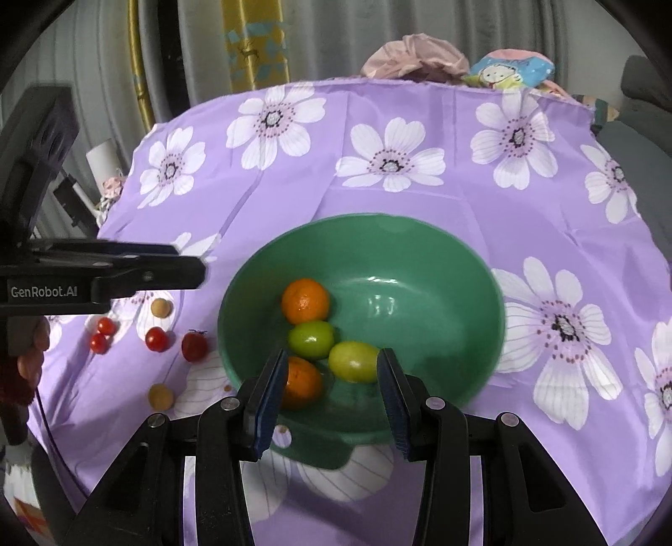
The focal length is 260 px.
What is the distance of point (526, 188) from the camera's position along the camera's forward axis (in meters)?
0.419

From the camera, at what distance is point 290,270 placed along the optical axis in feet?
0.802

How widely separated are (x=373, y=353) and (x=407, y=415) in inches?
4.48

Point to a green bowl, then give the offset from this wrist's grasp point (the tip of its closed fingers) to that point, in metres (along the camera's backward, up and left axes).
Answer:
(441,269), offset (-0.091, 0.054, -0.096)

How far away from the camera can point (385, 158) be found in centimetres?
51.8

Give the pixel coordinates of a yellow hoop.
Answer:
(139, 63)

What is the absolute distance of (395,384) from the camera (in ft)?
0.292

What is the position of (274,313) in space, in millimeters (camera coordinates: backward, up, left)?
(-235, -24, 56)

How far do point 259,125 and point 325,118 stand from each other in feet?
0.516

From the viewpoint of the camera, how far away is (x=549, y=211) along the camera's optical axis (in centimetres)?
38.6

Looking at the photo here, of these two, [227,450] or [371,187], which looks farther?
[371,187]

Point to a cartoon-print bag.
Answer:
[510, 69]

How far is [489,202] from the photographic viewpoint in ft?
1.345

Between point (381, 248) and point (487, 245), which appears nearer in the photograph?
point (381, 248)

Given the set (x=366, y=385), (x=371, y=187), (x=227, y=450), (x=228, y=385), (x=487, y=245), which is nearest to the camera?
(x=227, y=450)

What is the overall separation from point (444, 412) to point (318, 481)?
0.426ft

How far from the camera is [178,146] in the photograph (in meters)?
0.533

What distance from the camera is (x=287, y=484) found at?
5.59 inches

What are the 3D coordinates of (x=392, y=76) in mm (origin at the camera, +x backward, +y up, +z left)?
(-408, 455, -125)

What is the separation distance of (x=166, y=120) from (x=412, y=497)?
134.4cm
